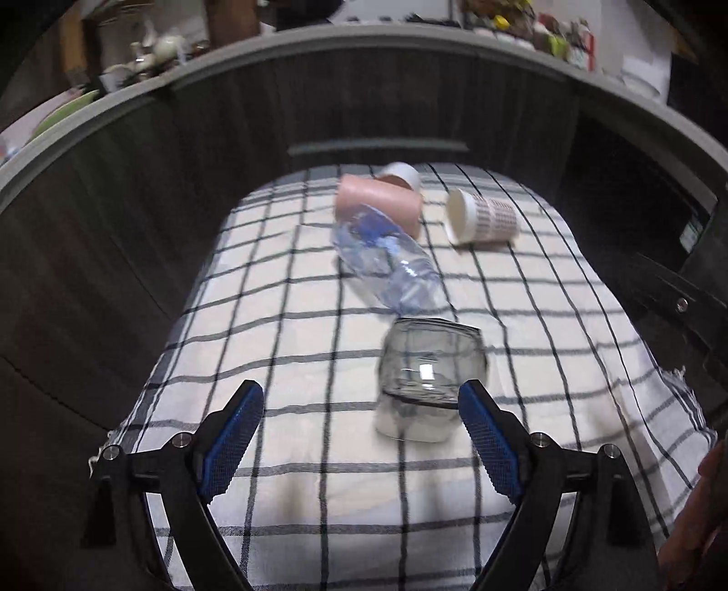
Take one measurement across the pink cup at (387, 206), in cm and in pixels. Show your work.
Real size ~ 10.3 cm
Edges: (336, 194), (420, 215)
Apparent size = sqrt((420 - 336)**2 + (215 - 194)**2) = 87 px
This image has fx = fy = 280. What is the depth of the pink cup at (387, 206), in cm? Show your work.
Distance from the camera = focal length * real size / apparent size = 280 * 10.3 / 87 = 33.1 cm
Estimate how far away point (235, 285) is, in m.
0.314
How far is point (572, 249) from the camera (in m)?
0.337
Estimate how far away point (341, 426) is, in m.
0.209
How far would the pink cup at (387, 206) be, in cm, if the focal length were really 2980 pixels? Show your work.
Distance from the camera = focal length * real size / apparent size = 2980 * 10.3 / 87 = 352.8 cm
